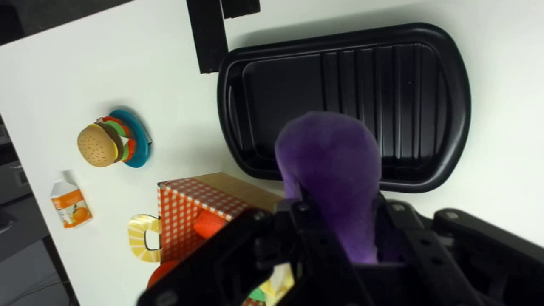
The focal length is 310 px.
Question: Report the longest visible dimension of the juice carton. Answer in cm. Just the number.
Answer: 9.8

Question: I'd like the distance from the camera to the black tray. Answer in cm. Just the number.
Answer: 27.0

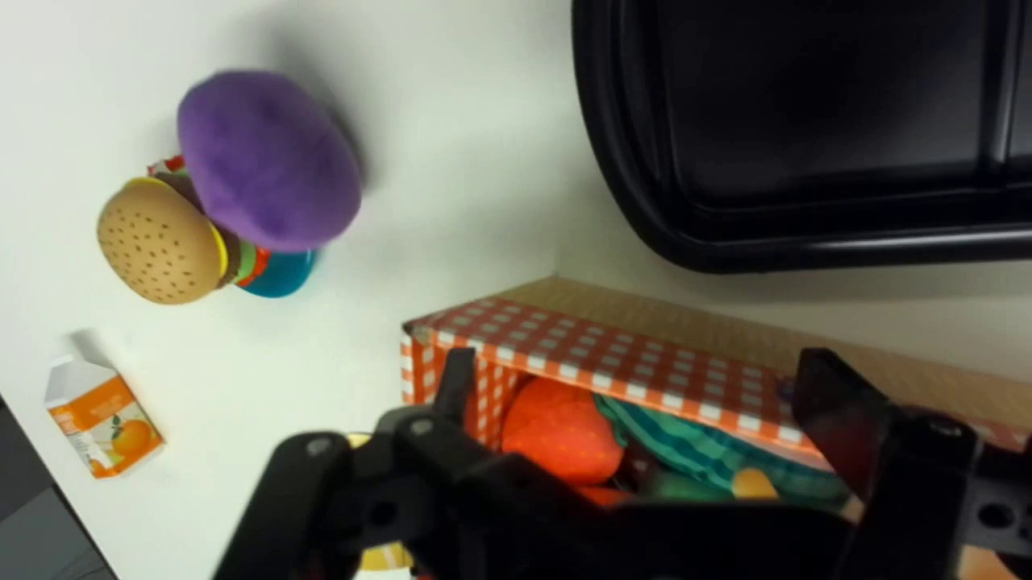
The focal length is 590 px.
Question: I'd like the distance from the camera to the brown box. Answer in cm. Just the number.
Answer: 20.3

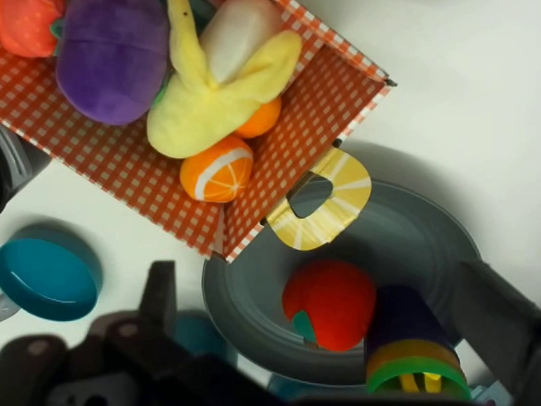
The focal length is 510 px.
Question: I'd like the distance from the camera to the plate. Answer in cm. Just the number.
Answer: 44.0

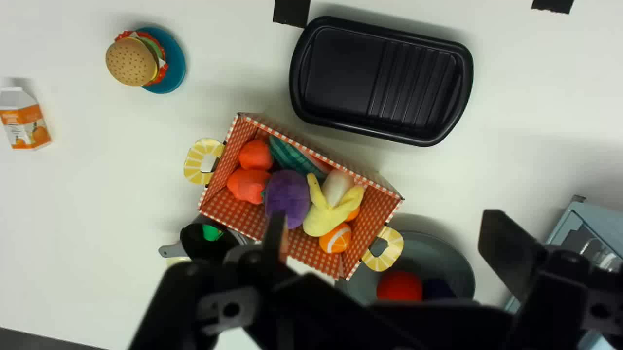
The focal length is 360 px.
Question: I'd like the distance from the camera to the orange-and-white carton. Answer in cm. Just the number.
Answer: 60.2

